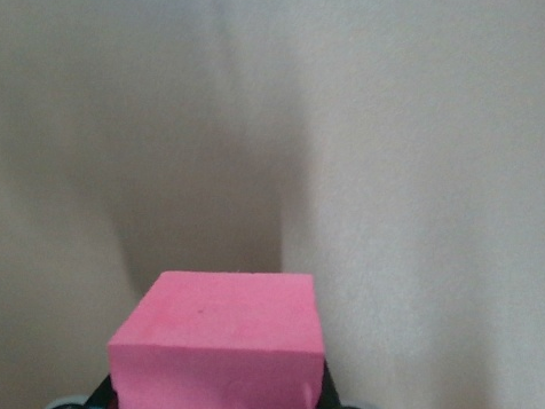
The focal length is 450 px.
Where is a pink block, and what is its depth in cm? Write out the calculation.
Pixel: (216, 356)
Opposite edges: (112, 381), (321, 381)
Span in pixels = 321 - 112 = 209 px
Actual span ≈ 5.8 cm
Depth = focal length · actual span / span in pixels = 450 · 5.8 / 209 = 12.5 cm
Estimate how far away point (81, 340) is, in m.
0.23
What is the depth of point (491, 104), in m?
0.20
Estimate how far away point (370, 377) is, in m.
0.23
